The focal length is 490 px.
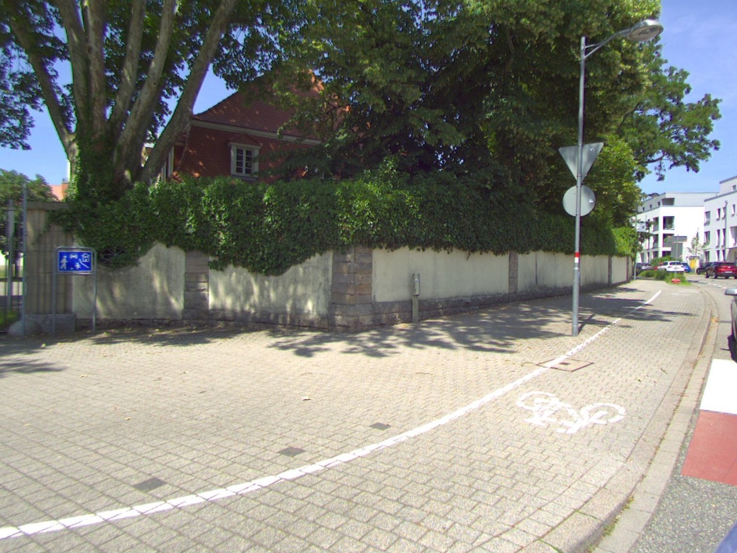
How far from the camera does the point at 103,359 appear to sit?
766 centimetres

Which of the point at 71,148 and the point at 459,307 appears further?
the point at 71,148

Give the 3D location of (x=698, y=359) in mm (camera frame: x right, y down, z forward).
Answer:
(5060, 1217, 7616)

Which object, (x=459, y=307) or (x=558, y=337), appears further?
(x=459, y=307)

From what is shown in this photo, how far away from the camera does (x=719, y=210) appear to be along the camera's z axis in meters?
70.4

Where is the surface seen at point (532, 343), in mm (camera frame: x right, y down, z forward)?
(2894, 1129, 8749)

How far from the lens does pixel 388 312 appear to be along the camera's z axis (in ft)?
35.6

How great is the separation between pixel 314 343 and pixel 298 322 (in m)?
2.19

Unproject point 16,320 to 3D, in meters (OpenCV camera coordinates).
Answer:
(-8.94, 1.06, 12.51)

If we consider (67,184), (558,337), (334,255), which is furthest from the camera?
(67,184)

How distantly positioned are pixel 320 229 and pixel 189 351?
3568 mm

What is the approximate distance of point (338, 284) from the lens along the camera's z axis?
1033 cm

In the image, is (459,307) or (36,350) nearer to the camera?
(36,350)

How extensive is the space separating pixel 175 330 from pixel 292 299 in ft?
8.64

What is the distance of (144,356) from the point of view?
7938 millimetres

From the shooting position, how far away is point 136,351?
8.39 m

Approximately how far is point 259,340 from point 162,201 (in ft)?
14.9

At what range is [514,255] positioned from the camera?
14762 mm

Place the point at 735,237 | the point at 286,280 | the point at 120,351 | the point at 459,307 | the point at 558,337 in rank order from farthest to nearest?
the point at 735,237, the point at 459,307, the point at 286,280, the point at 558,337, the point at 120,351

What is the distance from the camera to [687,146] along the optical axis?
30919mm

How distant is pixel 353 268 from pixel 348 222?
92 centimetres

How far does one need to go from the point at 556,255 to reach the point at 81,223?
14610mm

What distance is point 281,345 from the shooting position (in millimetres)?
8675
